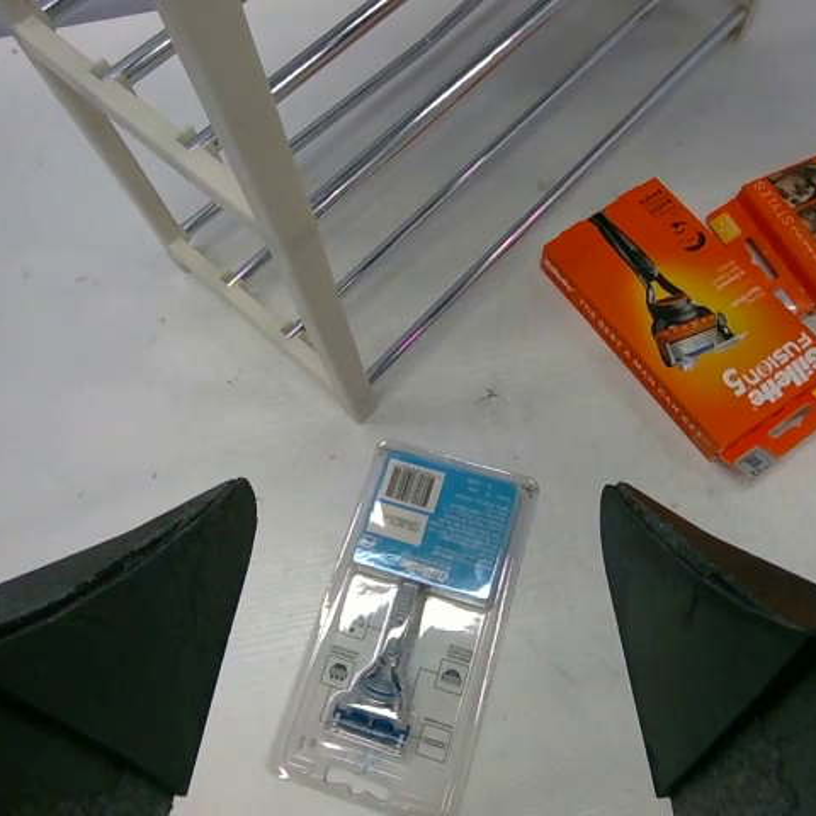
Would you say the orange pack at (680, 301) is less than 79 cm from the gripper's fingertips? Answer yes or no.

yes

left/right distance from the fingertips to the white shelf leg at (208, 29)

Maybe 2.3 in left.

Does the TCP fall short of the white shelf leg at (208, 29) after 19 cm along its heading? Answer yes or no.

no

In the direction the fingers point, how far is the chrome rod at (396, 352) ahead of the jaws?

About 8.9 in.

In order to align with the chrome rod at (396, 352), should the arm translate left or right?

Left.

